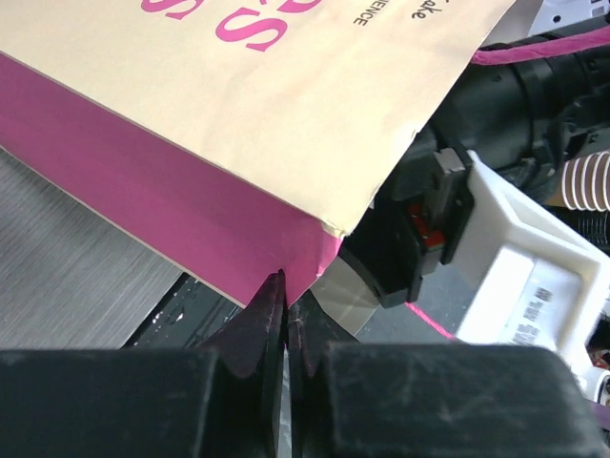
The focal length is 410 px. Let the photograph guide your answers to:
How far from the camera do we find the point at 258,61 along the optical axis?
0.441 ft

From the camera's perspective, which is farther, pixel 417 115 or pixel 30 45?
pixel 30 45

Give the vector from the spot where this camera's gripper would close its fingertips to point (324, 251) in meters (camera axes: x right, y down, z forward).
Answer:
(0.013, -0.013, -0.034)

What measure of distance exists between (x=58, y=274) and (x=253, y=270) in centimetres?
22.6

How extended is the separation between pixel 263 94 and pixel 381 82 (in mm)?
36

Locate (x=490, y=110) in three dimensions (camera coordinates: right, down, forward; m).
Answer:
(0.069, -0.044, 0.155)

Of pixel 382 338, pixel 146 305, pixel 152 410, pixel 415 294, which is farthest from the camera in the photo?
pixel 382 338

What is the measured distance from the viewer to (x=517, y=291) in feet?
0.383

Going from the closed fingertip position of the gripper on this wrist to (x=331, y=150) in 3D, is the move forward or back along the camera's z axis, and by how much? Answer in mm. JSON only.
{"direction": "back", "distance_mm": 35}

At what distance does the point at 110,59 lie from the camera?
14.2cm

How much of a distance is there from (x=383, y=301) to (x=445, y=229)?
5.3 cm

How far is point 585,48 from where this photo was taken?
0.473 ft

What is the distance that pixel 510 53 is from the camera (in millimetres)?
154

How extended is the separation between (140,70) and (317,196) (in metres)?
0.081

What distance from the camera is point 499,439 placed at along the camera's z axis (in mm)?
30

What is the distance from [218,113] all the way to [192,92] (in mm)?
14

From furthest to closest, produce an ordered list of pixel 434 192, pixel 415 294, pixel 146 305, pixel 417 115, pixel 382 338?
pixel 382 338 → pixel 146 305 → pixel 415 294 → pixel 434 192 → pixel 417 115

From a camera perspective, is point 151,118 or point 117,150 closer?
point 151,118

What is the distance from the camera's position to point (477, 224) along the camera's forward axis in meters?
0.139

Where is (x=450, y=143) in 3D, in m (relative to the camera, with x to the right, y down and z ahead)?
(0.048, -0.028, 0.138)

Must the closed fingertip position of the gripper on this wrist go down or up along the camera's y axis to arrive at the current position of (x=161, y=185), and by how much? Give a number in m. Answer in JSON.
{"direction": "up", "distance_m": 0.035}

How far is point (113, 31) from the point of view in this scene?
5.89 inches

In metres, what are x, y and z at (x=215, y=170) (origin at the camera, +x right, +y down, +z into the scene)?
(-0.026, -0.017, 0.118)

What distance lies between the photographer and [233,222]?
5.40 inches

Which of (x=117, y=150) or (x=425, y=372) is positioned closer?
(x=425, y=372)

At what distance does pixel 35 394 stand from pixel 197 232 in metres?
0.135

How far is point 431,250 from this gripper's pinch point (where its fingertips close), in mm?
59
